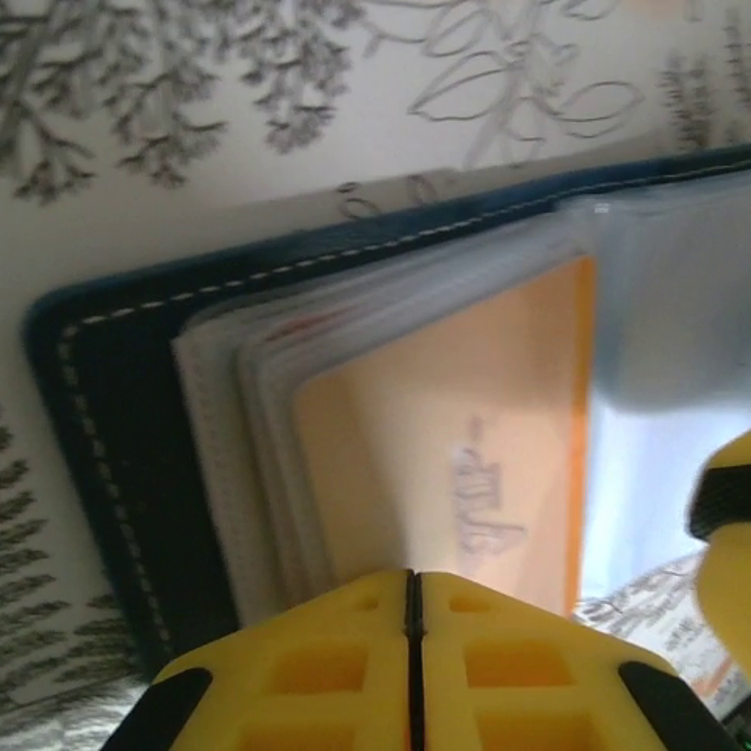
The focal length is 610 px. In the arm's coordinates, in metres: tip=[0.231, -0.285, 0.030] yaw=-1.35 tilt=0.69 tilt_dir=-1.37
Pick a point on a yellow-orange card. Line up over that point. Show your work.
Yellow-orange card: at (445, 437)
Spot straight below the gripper: (392, 579)
Offset right in the picture ~ 0.011 m
Offset up in the picture ~ 0.022 m
Picture right, in the arm's axes = (cos(yaw), sin(yaw)) = (cos(-1.35), sin(-1.35)) = (0.219, -0.976)
Picture up, in the arm's axes = (-sin(yaw), cos(yaw)) = (0.976, 0.219)
Move = offset right * picture right + offset up * picture up = 0.011 * (0.219, -0.976) + 0.022 * (0.976, 0.219) = (0.024, -0.006) m
Target = tip + move = (0.231, -0.285) + (0.024, -0.006) = (0.255, -0.291) m
Length of the move = sqrt(0.024**2 + (-0.006)**2) = 0.025 m
Lined up already (within 0.02 m)? 0.025 >= 0.02, so no
